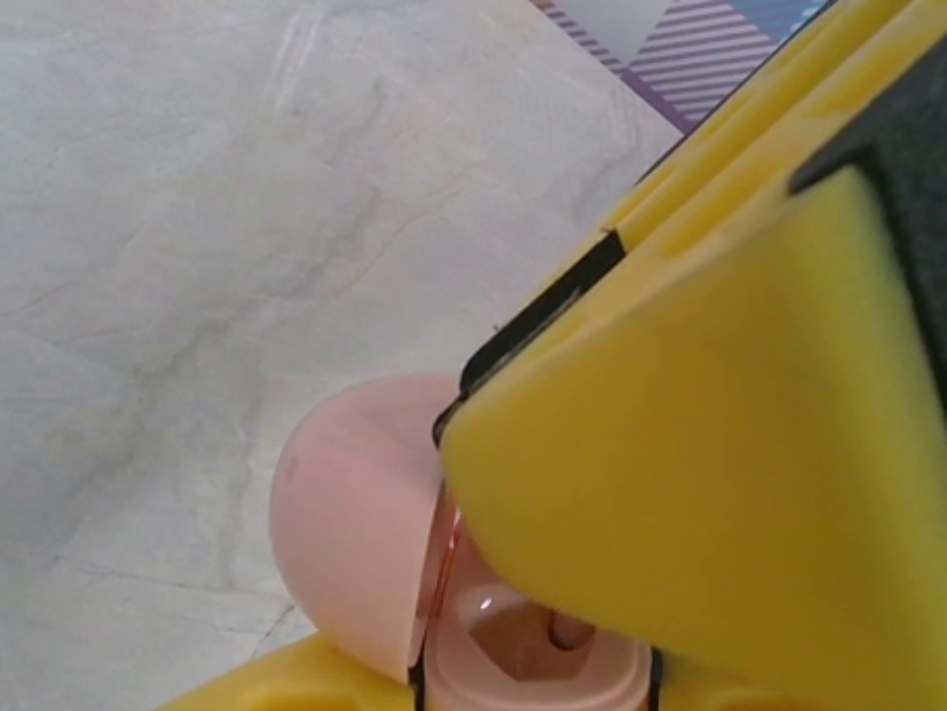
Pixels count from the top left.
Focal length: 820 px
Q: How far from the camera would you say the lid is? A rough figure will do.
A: 3 inches
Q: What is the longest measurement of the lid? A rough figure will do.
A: 1 inch
